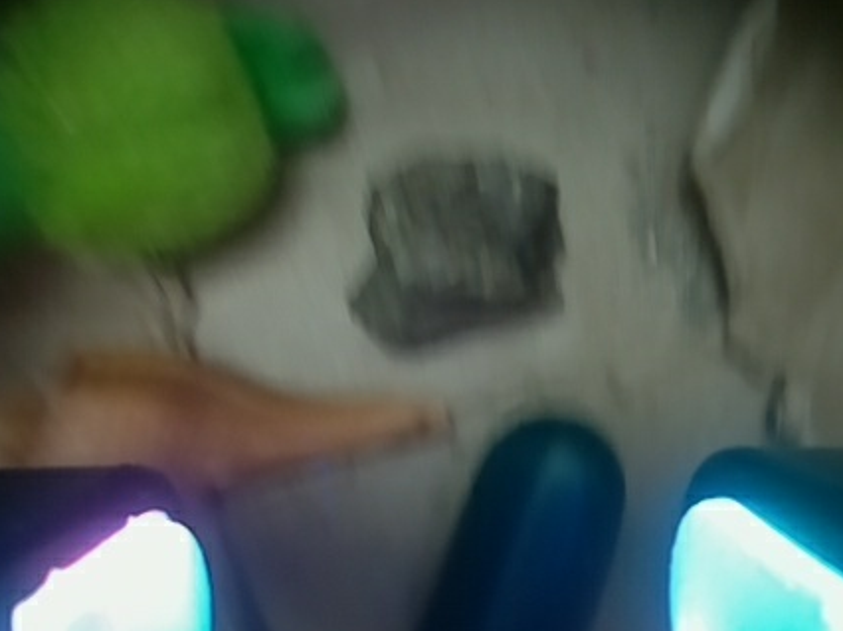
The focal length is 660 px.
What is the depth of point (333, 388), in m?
0.120
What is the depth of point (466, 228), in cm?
9.8
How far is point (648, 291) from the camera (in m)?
0.124
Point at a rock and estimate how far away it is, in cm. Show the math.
Location: (464, 232)
Edges: (453, 160), (458, 332)
Span in pixels = √((458 − 453)² + (332 − 160)²) = 172 px
Physical span ≈ 2.7 cm
Depth = focal length × physical span / span in pixels = 660 × 2.7 / 172 = 10.4 cm
